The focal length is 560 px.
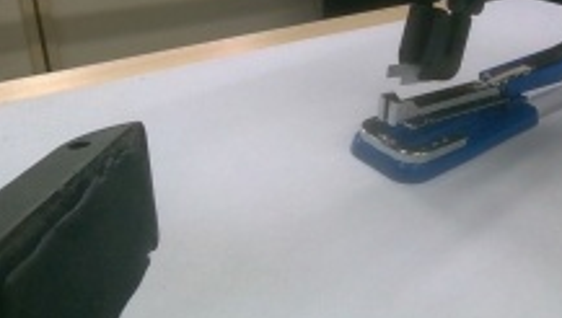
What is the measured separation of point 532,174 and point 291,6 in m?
1.43

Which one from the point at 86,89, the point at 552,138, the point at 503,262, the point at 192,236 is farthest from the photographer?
the point at 86,89

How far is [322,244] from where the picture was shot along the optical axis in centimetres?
26.7

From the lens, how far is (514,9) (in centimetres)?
61.9

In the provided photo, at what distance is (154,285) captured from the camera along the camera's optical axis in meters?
0.25

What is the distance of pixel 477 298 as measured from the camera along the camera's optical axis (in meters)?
0.23

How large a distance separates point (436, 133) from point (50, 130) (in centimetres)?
23.6

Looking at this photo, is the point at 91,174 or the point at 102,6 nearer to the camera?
the point at 91,174

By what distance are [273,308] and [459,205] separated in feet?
0.38

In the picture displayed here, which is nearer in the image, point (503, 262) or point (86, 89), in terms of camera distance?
point (503, 262)

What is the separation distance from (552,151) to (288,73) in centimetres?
20.9

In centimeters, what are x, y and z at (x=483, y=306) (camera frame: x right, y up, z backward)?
(8.4, -6.1, -22.9)

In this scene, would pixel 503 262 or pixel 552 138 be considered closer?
pixel 503 262

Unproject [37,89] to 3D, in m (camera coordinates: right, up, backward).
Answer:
(-0.182, 0.054, -0.452)

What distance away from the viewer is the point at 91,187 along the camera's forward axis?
79 millimetres

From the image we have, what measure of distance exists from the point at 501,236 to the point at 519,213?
0.081ft

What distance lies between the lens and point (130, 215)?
88 millimetres

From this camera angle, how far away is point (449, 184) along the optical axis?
0.31 meters

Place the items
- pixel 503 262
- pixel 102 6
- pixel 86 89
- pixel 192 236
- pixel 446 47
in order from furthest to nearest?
pixel 102 6 → pixel 86 89 → pixel 446 47 → pixel 192 236 → pixel 503 262

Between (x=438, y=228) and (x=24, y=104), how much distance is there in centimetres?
28.7

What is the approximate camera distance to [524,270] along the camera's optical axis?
24.5cm

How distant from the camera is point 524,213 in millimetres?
281

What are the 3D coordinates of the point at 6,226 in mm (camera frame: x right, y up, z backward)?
(-30, -7, -67)
